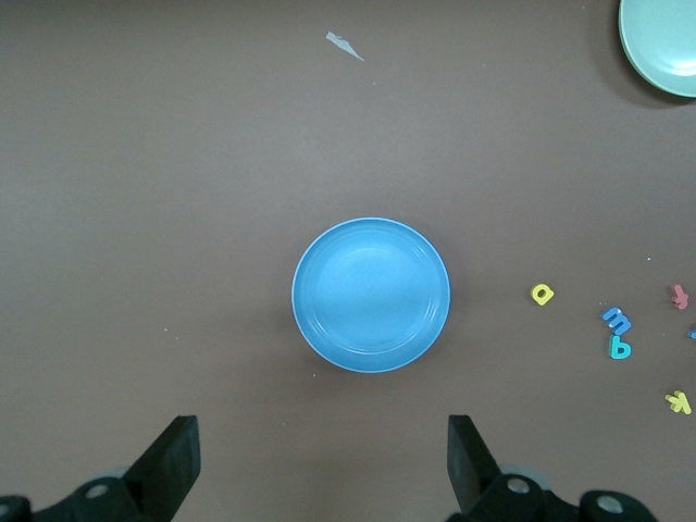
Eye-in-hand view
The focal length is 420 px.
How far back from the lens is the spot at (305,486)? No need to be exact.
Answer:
23 inches
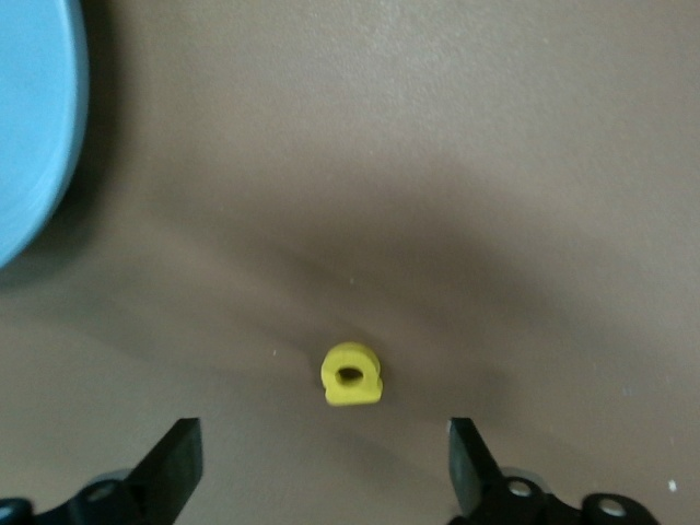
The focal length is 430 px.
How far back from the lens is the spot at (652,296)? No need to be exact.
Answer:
6 inches
